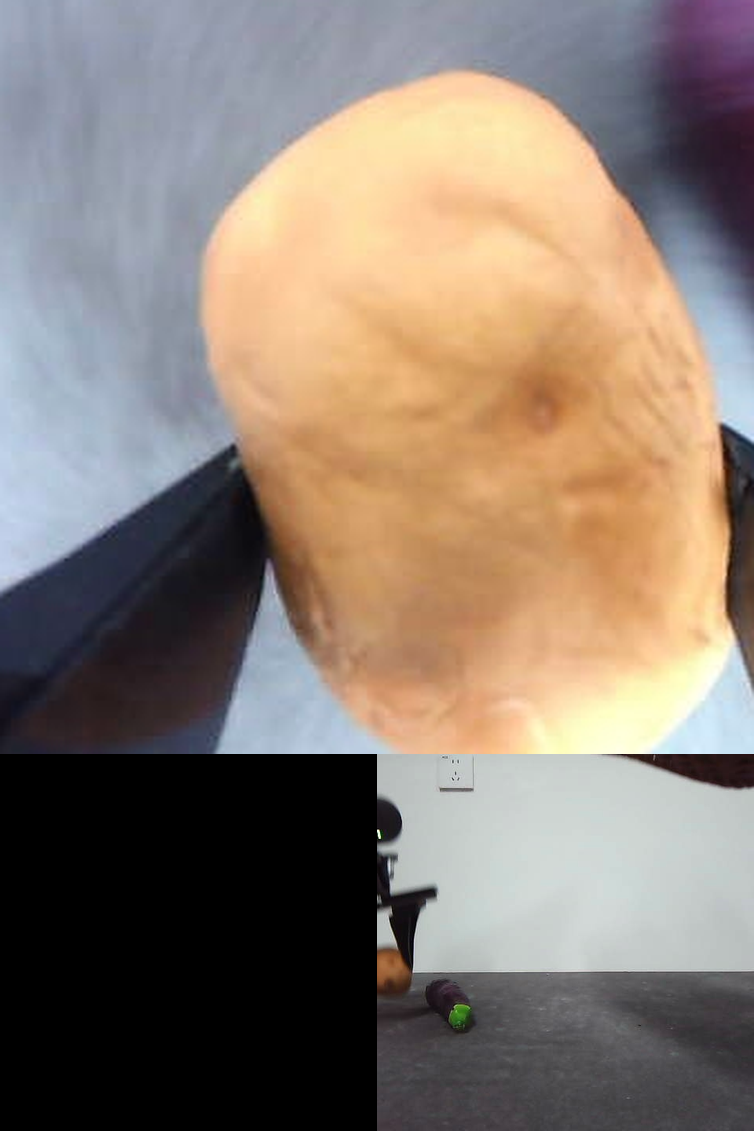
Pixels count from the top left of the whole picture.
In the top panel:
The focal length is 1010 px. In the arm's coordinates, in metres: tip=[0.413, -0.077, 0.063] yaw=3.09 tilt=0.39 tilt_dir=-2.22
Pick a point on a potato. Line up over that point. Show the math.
Potato: at (474, 435)
Where the gripper would land: (489, 460)
Gap right in the picture ≈ -0.009 m
Gap up in the picture ≈ 0.011 m
Picture right, in the arm's axes = (cos(yaw), sin(yaw)) = (cos(3.09), sin(3.09)) = (-0.999, 0.052)
Picture up, in the arm's axes = (-sin(yaw), cos(yaw)) = (-0.052, -0.999)
Move = gap right × picture right + gap up × picture up = -0.009 × (-0.999, 0.052) + 0.011 × (-0.052, -0.999) = (0.008, -0.011) m
New position = tip + move = (0.413, -0.077) + (0.008, -0.011) = (0.421, -0.088) m
Distance to move = √(0.008² + (-0.011)²) = 0.014 m
Lined up before the move (within 0.02 m)? 0.014 < 0.02, so yes
